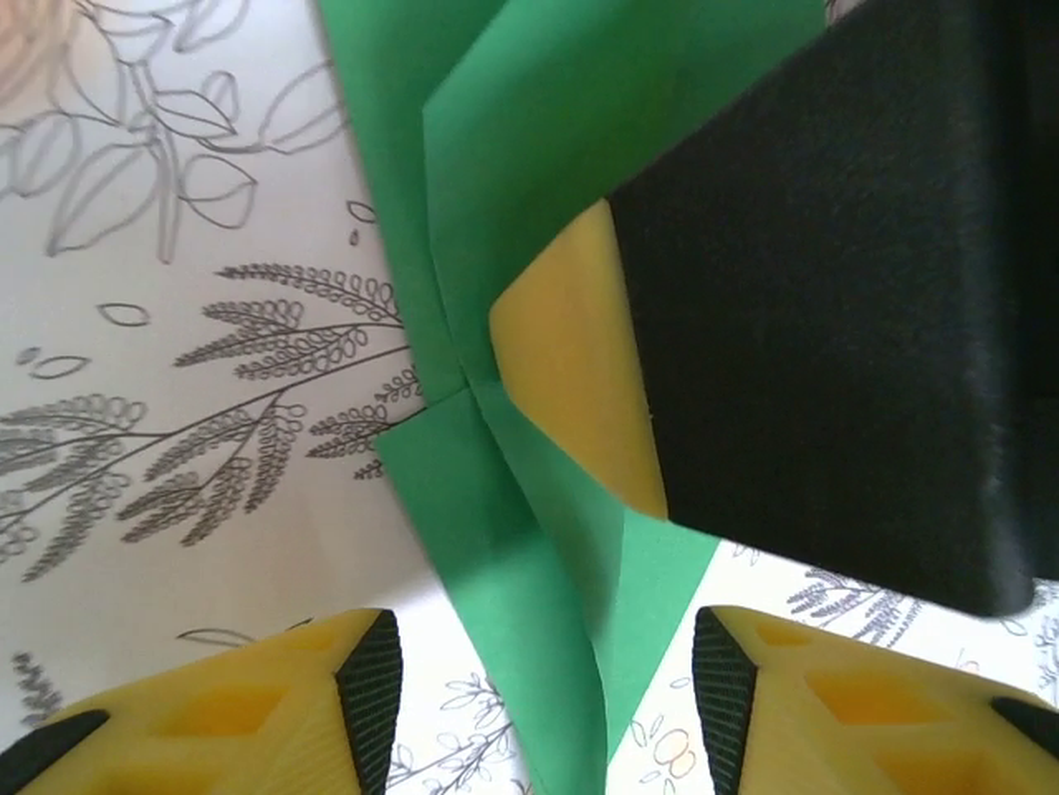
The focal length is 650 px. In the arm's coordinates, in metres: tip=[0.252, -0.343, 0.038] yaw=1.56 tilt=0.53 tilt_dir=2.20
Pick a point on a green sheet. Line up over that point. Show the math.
Green sheet: pixel (502, 115)
Spot straight below the gripper: (495, 581)
Error right in the image ≈ 0.002 m
Error up in the image ≈ 0.077 m
Image right, in the arm's axes = (cos(yaw), sin(yaw)) = (cos(1.56), sin(1.56)) = (0.011, 1.000)
Image up, in the arm's axes = (-sin(yaw), cos(yaw)) = (-1.000, 0.011)
Move = error right × image right + error up × image up = 0.002 × (0.011, 1.000) + 0.077 × (-1.000, 0.011) = (-0.077, 0.003) m
Goal = tip + move = (0.252, -0.343) + (-0.077, 0.003) = (0.175, -0.340) m
Distance to move = √((-0.077)² + 0.003²) = 0.077 m
Lined up already (within 0.02 m)? 0.077 ≥ 0.02, so no
